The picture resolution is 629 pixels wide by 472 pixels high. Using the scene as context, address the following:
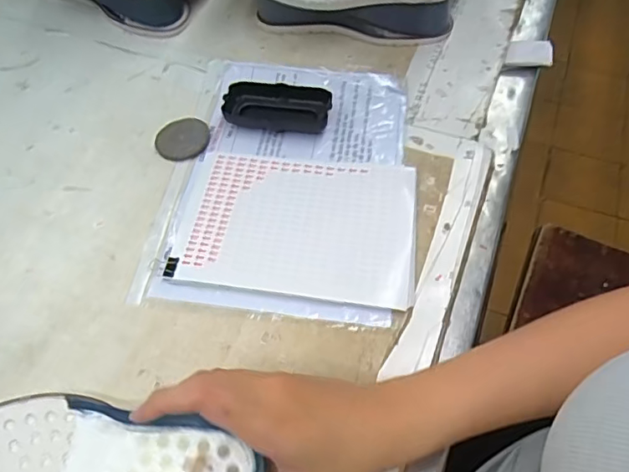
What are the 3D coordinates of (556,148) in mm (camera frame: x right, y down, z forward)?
(686, -248, 1483)

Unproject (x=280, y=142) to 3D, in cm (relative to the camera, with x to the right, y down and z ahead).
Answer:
(-3.5, -9.7, 53.6)

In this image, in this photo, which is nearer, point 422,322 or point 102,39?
point 422,322

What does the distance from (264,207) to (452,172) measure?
187 millimetres

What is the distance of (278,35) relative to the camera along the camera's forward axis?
2.091 ft

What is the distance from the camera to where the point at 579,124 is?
1540 mm

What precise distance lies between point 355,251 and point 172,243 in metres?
0.166

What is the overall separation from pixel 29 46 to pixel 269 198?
387 mm

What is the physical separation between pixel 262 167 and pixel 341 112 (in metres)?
0.115

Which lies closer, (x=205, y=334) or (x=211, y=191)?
(x=205, y=334)

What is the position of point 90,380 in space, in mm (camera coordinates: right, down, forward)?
(-175, 113, 402)

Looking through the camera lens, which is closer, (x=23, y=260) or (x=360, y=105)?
(x=23, y=260)

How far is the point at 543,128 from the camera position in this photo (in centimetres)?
161.2

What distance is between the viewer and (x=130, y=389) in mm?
400

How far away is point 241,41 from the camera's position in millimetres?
633

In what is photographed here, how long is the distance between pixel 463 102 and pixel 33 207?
17.93 inches

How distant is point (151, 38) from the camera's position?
642mm

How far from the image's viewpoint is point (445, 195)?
1.623ft

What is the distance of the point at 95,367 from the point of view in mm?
409

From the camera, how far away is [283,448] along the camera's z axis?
1.003 feet

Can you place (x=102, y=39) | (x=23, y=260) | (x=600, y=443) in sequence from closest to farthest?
(x=600, y=443)
(x=23, y=260)
(x=102, y=39)

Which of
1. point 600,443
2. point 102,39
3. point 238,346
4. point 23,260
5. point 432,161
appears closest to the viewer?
point 600,443

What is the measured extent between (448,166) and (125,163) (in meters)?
0.328
